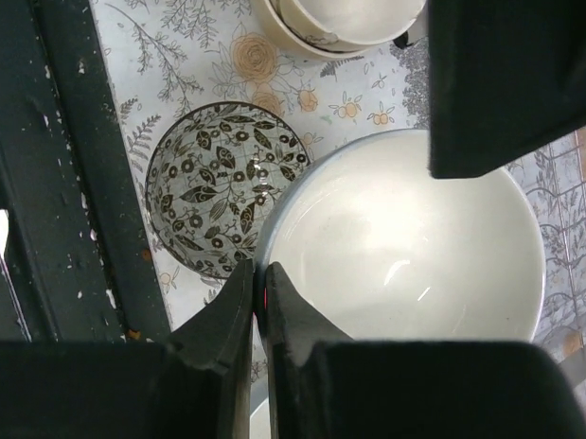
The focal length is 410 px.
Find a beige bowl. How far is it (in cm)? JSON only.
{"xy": [279, 34], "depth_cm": 28.8}
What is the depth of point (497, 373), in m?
0.032
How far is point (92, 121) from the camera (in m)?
0.290
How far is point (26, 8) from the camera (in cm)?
26.6
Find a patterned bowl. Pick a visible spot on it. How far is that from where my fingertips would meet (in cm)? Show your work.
Where the fingertips would meet: pixel (260, 267), depth ≈ 14.9 cm
Patterned bowl: pixel (218, 135), depth ≈ 27.6 cm
Forward = object depth - fingertip depth = 27.6 - 14.9 = 12.7 cm
Right of the fingertips ≈ -2.9 cm
Down from the fingertips ≈ -7.3 cm
Total distance = sqrt(forward^2 + right^2 + down^2) = sqrt(12.7^2 + (-2.9)^2 + (-7.3)^2) = 14.9 cm
